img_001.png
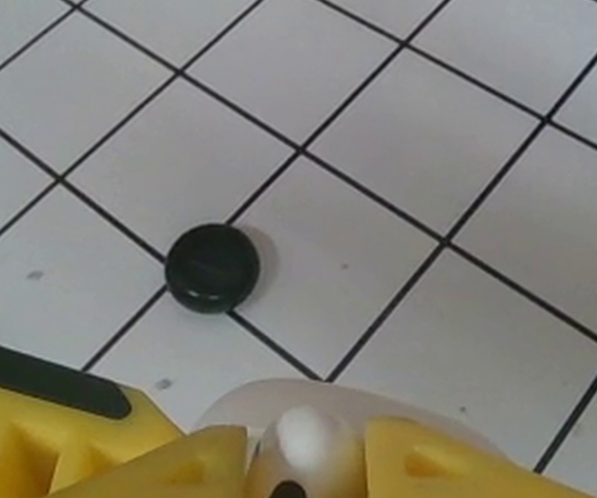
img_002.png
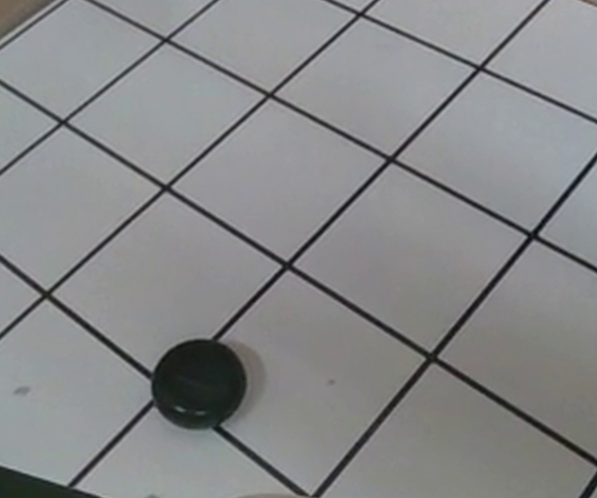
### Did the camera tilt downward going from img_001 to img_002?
No.

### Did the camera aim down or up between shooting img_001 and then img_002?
Up.

